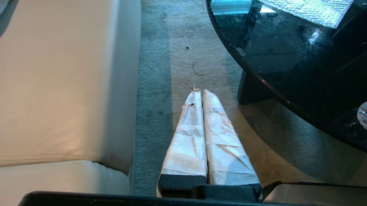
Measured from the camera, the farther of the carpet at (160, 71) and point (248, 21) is the carpet at (160, 71).
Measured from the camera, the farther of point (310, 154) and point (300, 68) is point (310, 154).
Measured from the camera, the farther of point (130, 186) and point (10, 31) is point (130, 186).
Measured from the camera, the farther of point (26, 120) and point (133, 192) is point (133, 192).
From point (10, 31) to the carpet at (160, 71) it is 603 millimeters.
